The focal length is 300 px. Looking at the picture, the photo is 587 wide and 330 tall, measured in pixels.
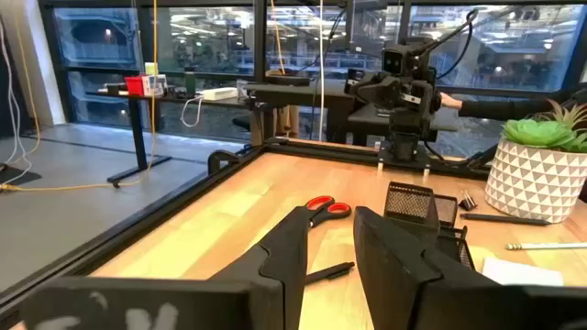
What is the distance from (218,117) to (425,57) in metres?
3.083

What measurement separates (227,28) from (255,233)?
10.764ft

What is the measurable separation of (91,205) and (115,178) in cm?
42.6

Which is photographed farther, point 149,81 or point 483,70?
point 483,70

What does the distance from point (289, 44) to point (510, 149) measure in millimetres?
3004

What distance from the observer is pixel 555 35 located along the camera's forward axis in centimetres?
260.9

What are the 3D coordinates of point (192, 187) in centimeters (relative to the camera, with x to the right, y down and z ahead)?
(-18.5, 3.4, 52.8)

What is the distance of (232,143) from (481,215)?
317.1cm

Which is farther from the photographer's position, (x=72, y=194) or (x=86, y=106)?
(x=86, y=106)

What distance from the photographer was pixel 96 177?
2589mm

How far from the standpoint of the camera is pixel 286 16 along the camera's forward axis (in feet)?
10.156

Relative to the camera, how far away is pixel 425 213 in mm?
363

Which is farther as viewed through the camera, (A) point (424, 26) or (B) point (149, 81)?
(A) point (424, 26)

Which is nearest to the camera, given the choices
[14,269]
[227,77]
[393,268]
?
[393,268]

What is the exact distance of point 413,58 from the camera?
55.6cm

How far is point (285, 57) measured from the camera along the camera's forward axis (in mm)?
3228

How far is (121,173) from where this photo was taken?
2624mm

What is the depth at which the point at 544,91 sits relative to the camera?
2748 millimetres

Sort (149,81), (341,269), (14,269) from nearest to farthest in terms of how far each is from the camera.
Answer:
(341,269)
(14,269)
(149,81)

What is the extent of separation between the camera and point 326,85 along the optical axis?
1149mm

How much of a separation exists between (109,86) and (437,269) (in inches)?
99.13

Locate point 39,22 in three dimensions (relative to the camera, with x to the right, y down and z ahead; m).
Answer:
(-2.952, -1.680, 3.393)

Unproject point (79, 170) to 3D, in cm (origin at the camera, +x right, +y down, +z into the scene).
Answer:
(-199.3, 2.6, 270.4)
